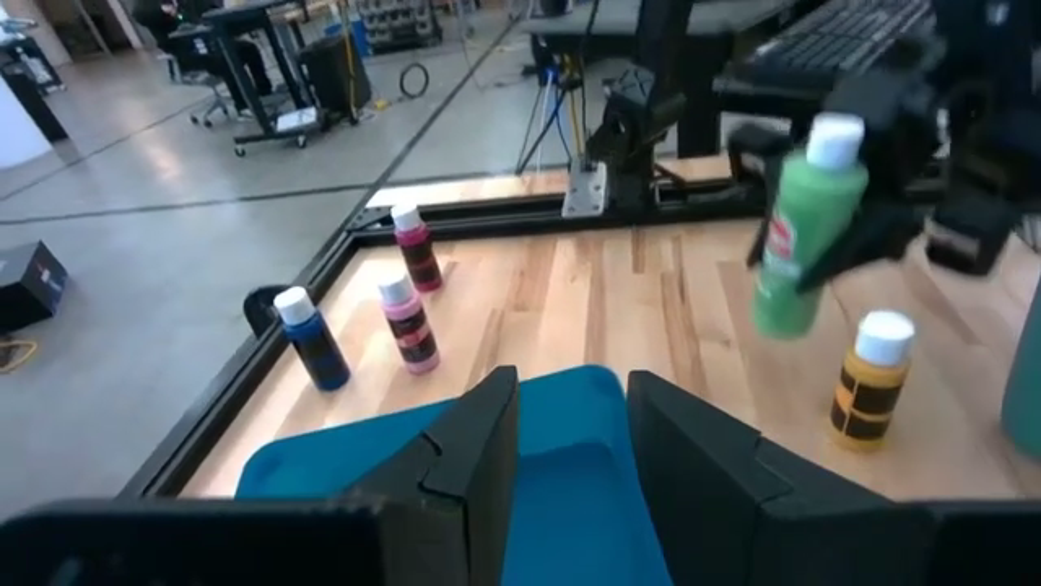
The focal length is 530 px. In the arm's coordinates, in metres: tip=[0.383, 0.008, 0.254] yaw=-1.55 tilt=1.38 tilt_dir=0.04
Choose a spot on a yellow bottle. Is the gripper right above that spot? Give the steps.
Yellow bottle: at (875, 363)
Where the gripper would land: below the image
Offset right in the image ~ 0.176 m
Offset up in the image ~ 0.159 m
Image right, in the arm's axes = (cos(yaw), sin(yaw)) = (cos(-1.55), sin(-1.55)) = (0.021, -1.000)
Image up, in the arm's axes = (-sin(yaw), cos(yaw)) = (1.000, 0.021)
Move = offset right * image right + offset up * image up = 0.176 * (0.021, -1.000) + 0.159 * (1.000, 0.021) = (0.163, -0.173) m
Target = tip + move = (0.383, 0.008) + (0.163, -0.173) = (0.546, -0.165) m
Length of the move = sqrt(0.163**2 + (-0.173)**2) = 0.238 m
Lined up (within 0.02 m)? 0.238 >= 0.02, so no
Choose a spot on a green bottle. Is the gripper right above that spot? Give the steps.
Green bottle: at (822, 186)
Where the gripper would land: below the image
Offset right in the image ~ 0.167 m
Offset up in the image ~ 0.230 m
Image right, in the arm's axes = (cos(yaw), sin(yaw)) = (cos(-1.55), sin(-1.55)) = (0.021, -1.000)
Image up, in the arm's axes = (-sin(yaw), cos(yaw)) = (1.000, 0.021)
Move = offset right * image right + offset up * image up = 0.167 * (0.021, -1.000) + 0.230 * (1.000, 0.021) = (0.234, -0.162) m
Target = tip + move = (0.383, 0.008) + (0.234, -0.162) = (0.617, -0.154) m
Length of the move = sqrt(0.234**2 + (-0.162)**2) = 0.285 m
Lined up (within 0.02 m)? 0.285 >= 0.02, so no
